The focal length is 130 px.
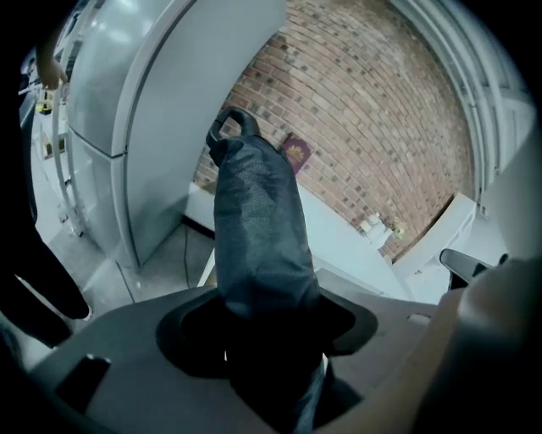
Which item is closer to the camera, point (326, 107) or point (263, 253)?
point (263, 253)

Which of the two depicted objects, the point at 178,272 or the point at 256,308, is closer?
the point at 256,308

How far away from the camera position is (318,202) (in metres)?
0.771

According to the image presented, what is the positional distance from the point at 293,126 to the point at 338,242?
735 millimetres

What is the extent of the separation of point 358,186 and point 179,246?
1315 millimetres

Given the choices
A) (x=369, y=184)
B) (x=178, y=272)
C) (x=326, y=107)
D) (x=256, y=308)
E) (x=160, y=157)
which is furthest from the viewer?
(x=369, y=184)

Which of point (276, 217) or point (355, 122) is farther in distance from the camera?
point (355, 122)

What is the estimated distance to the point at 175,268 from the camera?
0.675 metres

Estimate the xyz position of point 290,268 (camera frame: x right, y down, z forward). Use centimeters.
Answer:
(1.5, 3.7, 8.9)

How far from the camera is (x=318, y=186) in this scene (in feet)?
2.576

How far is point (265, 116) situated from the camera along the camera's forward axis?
1.955ft

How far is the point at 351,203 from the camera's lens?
2.716 ft

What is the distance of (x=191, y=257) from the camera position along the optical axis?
786mm

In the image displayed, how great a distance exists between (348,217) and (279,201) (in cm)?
98.7

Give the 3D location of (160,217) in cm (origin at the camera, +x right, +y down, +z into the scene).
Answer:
(-60.0, -0.4, 57.7)

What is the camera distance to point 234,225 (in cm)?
9.3

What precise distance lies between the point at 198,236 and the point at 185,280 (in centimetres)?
36.4

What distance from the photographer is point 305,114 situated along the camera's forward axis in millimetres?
572

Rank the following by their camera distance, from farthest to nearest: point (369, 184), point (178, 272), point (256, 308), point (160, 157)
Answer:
1. point (369, 184)
2. point (178, 272)
3. point (160, 157)
4. point (256, 308)

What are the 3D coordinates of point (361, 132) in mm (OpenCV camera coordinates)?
(542, -508, 581)

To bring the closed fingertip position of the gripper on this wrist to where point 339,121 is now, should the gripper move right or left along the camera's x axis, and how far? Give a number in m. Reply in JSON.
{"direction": "right", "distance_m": 0.383}

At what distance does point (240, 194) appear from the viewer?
9.7cm

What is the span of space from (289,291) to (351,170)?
884 millimetres

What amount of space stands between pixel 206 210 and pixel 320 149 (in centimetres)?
87.6

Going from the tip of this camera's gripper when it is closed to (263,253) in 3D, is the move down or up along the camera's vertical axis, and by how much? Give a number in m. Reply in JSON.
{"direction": "up", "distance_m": 0.029}

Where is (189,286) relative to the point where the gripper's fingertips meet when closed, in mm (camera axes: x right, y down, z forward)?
(-500, 362, 542)

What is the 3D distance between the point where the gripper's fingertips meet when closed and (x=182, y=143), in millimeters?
637
